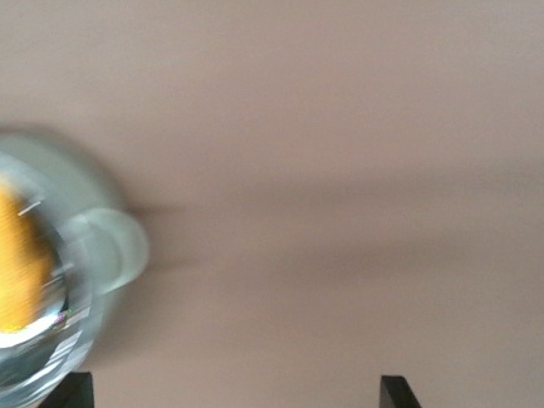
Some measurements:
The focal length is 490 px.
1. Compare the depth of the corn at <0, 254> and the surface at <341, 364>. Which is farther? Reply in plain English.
Probably the surface at <341, 364>.
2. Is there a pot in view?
Yes.
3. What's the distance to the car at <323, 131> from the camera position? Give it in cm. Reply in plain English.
The camera can't see the car from here.
